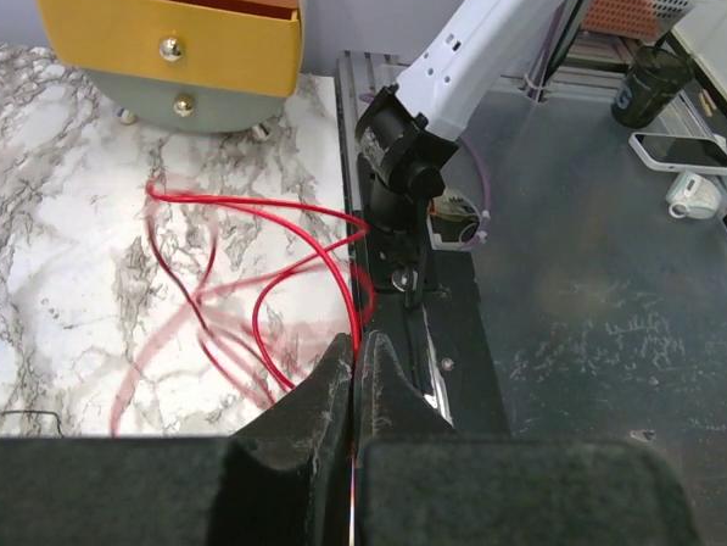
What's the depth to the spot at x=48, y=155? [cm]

About 56.9 centimeters.

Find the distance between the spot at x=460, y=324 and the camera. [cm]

About 52.3 centimeters.

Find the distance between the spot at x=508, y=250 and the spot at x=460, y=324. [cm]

About 12.6 centimeters.

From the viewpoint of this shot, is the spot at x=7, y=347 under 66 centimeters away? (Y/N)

Y.

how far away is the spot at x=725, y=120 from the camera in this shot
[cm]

About 246.7 centimeters.

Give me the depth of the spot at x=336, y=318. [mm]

About 510 millimeters.

